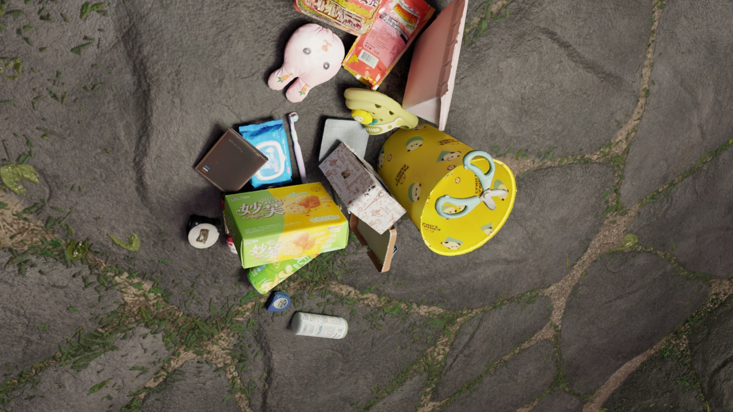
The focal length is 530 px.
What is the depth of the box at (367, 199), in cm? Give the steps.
Edge pixels: (321, 160), (390, 266)
Actual span across the line of sight ≈ 27.7 cm
Apparent span = √((390 − 321)² + (266 − 160)²) = 126 px
Distance = focal length × actual span / apparent span = 530 × 27.7 / 126 = 116.5 cm
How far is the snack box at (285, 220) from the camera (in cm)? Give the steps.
Edge pixels: (228, 234), (341, 212)
Actual span across the line of sight ≈ 22.7 cm
Apparent span = √((341 − 228)² + (234 − 212)²) = 115 px
Distance = focal length × actual span / apparent span = 530 × 22.7 / 115 = 104.6 cm
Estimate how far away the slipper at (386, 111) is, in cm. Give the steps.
Edge pixels: (349, 88), (406, 129)
Actual span across the line of sight ≈ 14.9 cm
Apparent span = √((406 − 349)² + (129 − 88)²) = 70 px
Distance = focal length × actual span / apparent span = 530 × 14.9 / 70 = 112.8 cm
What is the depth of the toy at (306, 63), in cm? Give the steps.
Edge pixels: (331, 30), (286, 98)
Actual span across the line of sight ≈ 15.7 cm
Apparent span = √((331 − 286)² + (98 − 30)²) = 82 px
Distance = focal length × actual span / apparent span = 530 × 15.7 / 82 = 101.5 cm
